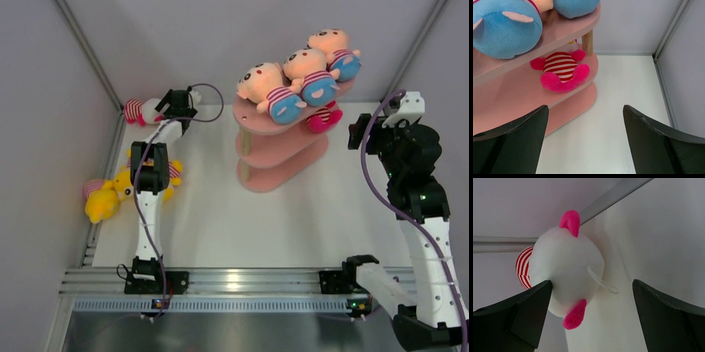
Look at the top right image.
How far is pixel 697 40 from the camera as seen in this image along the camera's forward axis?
0.424 metres

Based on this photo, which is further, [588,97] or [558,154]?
[588,97]

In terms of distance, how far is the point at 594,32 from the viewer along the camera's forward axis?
2.001 ft

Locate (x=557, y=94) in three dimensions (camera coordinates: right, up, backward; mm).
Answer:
(-80, -18, -361)

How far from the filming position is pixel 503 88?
375mm

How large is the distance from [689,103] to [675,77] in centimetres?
12.4

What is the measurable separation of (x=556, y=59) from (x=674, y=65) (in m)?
0.455

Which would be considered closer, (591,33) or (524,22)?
(524,22)

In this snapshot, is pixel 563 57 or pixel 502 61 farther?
pixel 563 57

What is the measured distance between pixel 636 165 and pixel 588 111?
43.2 cm

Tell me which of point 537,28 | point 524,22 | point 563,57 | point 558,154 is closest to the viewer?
point 524,22

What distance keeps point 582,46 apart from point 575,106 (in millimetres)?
223

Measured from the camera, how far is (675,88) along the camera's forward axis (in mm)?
529

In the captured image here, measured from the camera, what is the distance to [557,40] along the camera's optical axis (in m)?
0.224

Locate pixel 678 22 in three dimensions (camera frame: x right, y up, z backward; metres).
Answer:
(0.324, 0.234, -0.512)

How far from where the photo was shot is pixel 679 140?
0.200 ft

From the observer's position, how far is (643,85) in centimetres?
59.4

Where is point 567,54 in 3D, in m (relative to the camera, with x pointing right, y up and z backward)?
(-0.053, 0.079, -0.344)

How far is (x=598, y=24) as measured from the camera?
1.895ft

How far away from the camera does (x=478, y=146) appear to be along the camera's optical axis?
0.054m

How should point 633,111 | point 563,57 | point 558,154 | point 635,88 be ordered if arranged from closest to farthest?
1. point 633,111
2. point 563,57
3. point 558,154
4. point 635,88

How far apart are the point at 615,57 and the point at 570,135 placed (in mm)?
410

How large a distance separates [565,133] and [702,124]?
1.372 feet
